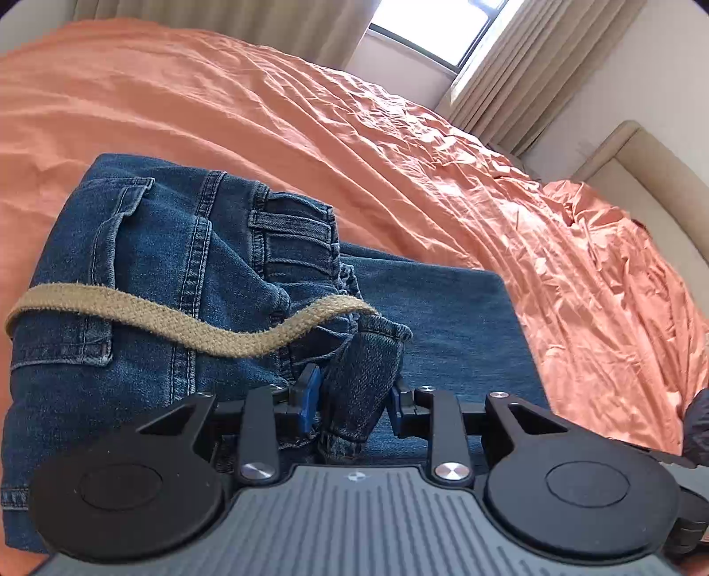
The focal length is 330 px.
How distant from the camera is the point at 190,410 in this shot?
0.269 feet

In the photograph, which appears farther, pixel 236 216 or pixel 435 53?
pixel 435 53

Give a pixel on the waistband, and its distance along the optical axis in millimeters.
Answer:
(364,368), 121 millimeters

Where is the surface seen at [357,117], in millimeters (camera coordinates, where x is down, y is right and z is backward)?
(-316, -8, -522)

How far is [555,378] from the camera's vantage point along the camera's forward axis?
1.117ft

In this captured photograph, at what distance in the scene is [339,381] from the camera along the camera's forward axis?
123 mm

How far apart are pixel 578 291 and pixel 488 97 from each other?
129.0 centimetres

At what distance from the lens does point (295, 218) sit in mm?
189

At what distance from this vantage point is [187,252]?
146 millimetres

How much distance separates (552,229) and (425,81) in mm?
1198

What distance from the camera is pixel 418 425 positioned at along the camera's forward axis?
97 mm

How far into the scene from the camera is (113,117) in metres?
0.230

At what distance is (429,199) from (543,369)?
0.262 metres

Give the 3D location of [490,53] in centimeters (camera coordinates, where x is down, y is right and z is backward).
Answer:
(-114.2, 60.5, -115.1)

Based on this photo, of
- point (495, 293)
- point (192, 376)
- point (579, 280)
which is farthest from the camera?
point (579, 280)

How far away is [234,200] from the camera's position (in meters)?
0.180

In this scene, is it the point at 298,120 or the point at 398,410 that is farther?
the point at 298,120

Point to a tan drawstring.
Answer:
(177, 324)

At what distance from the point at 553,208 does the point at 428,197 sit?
645 millimetres
